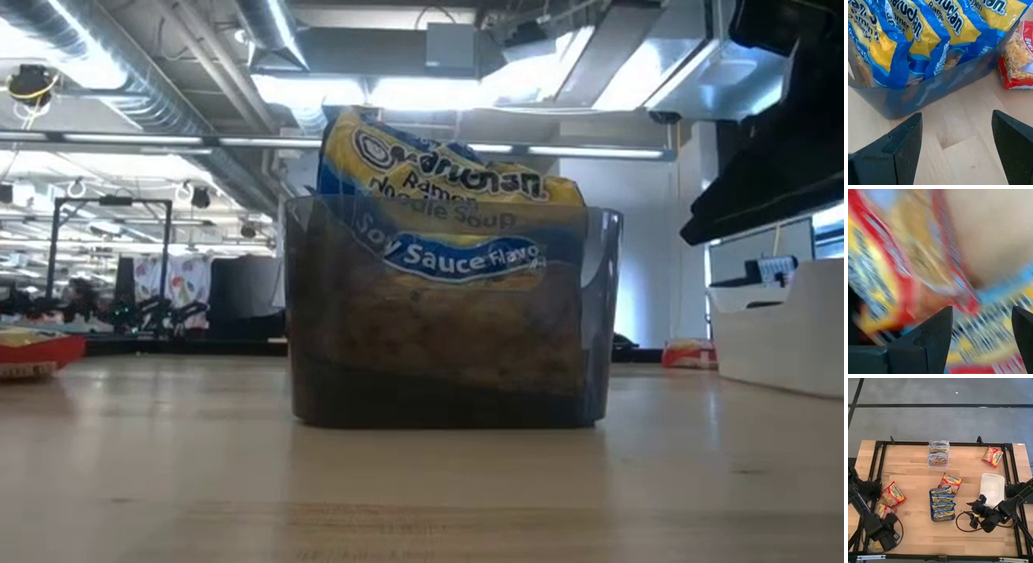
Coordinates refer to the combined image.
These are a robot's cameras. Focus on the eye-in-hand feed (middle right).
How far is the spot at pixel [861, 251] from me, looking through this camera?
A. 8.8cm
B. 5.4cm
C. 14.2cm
C

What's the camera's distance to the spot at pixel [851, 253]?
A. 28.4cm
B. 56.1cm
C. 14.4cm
C

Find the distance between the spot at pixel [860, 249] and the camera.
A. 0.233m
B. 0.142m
B

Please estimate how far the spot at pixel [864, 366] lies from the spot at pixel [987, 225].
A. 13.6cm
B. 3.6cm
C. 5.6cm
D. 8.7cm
A

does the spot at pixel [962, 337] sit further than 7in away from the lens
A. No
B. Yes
A

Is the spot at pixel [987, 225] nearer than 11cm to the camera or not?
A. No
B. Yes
A

